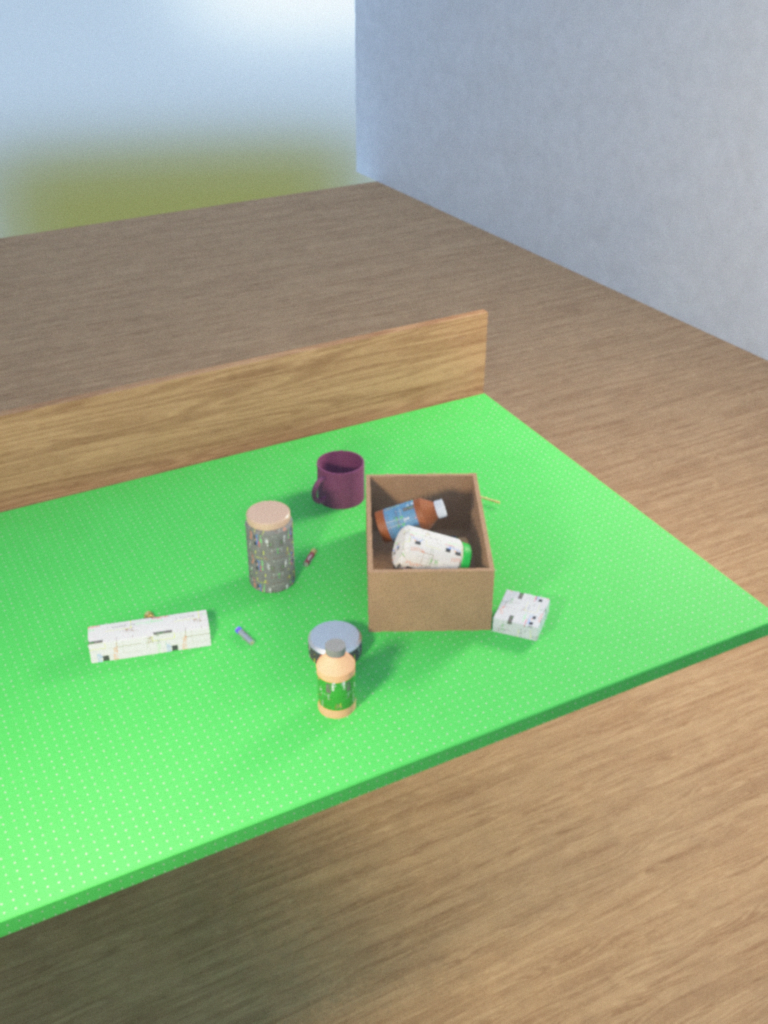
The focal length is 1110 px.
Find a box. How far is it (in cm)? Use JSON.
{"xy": [148, 636], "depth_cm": 174.5}
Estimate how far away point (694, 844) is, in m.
2.46
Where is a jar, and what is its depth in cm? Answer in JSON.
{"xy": [429, 550], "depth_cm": 180.4}
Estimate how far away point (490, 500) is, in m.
2.13
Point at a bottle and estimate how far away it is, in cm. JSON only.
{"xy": [336, 680], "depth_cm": 160.3}
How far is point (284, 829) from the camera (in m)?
2.49
